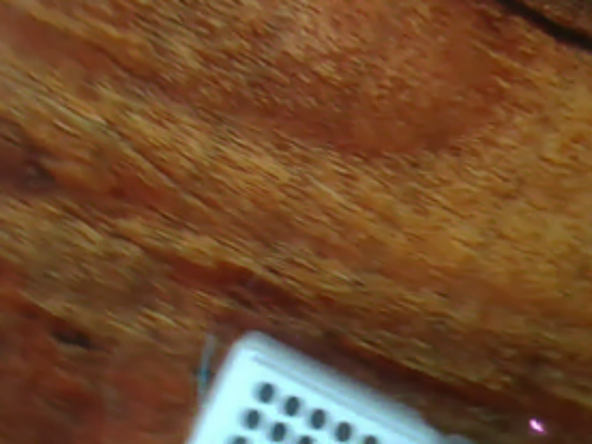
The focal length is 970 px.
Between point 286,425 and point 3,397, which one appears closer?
point 286,425

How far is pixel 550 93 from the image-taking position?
0.407 metres

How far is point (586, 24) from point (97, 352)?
0.814 feet

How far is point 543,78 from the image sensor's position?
40.7 cm

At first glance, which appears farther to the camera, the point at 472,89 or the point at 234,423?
the point at 472,89

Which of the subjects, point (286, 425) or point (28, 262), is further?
point (28, 262)

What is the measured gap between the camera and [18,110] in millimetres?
408

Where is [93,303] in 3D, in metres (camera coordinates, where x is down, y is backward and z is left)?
(0.034, -0.408, 0.085)

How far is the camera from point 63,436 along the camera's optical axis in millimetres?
409

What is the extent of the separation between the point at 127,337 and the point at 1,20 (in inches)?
5.63

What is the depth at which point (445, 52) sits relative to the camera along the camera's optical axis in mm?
407

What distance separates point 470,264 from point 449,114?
64 mm

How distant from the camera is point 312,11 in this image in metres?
0.408

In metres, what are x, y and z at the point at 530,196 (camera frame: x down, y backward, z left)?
(-0.011, -0.407, -0.099)

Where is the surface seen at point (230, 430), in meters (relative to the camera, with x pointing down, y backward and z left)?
(0.075, -0.352, 0.024)

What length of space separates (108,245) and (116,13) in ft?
0.320

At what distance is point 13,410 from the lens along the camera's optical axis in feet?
1.340

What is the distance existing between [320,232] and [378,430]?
0.304 ft

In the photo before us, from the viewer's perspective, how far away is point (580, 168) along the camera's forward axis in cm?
40.7

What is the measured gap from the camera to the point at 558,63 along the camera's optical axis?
0.407 meters

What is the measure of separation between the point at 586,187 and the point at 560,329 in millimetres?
61
